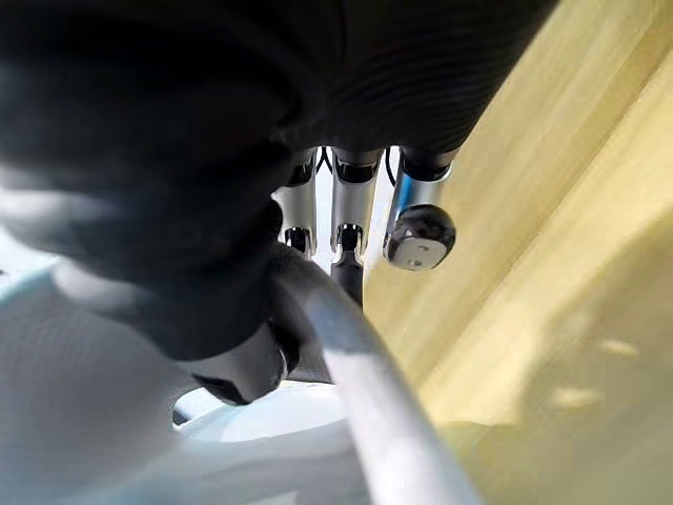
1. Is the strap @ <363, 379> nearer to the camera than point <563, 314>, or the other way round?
The strap @ <363, 379>.
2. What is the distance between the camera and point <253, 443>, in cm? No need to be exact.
10 cm.
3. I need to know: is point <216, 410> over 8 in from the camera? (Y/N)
N.
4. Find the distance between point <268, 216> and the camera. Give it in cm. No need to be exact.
6 cm.
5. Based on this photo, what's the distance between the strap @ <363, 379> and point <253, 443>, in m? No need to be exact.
0.06 m.
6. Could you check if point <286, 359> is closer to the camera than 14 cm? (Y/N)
Y.
